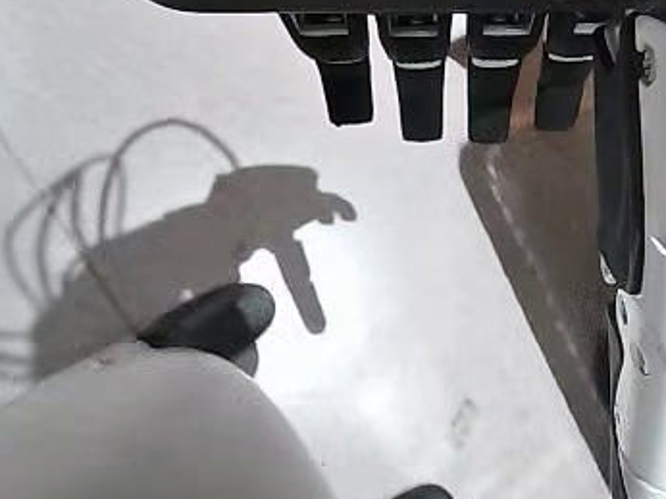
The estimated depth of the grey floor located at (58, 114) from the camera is 61.0 cm.
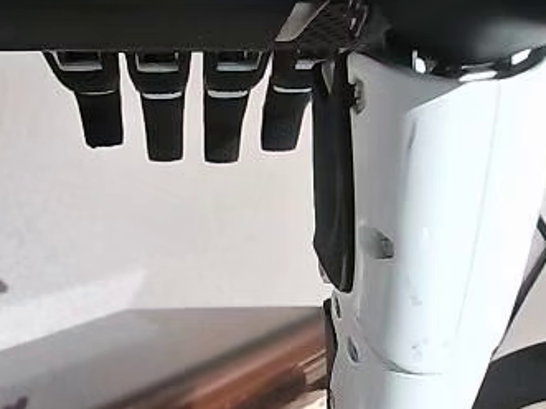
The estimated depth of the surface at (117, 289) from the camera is 75.6 cm.
